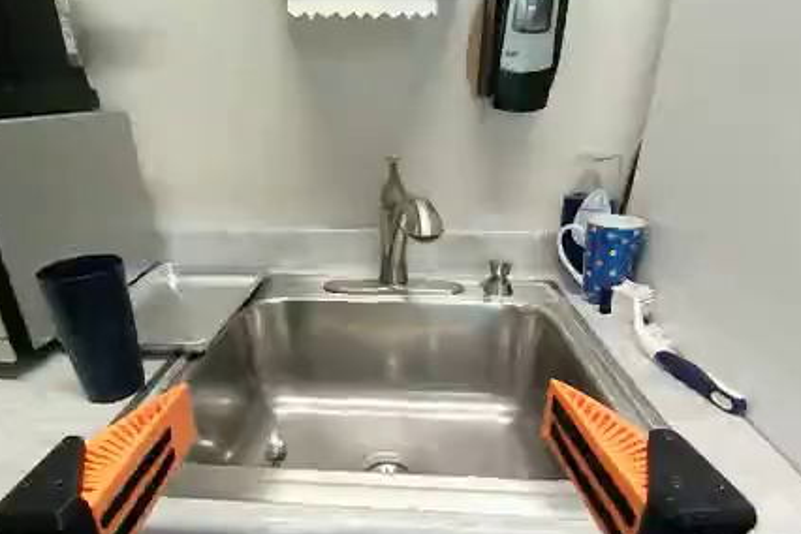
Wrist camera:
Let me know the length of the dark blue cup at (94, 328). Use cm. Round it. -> 19
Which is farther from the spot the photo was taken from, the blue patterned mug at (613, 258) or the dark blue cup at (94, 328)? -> blue patterned mug
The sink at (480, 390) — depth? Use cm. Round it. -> 83
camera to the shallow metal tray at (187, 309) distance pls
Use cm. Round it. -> 78
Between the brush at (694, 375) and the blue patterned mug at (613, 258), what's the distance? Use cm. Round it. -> 24
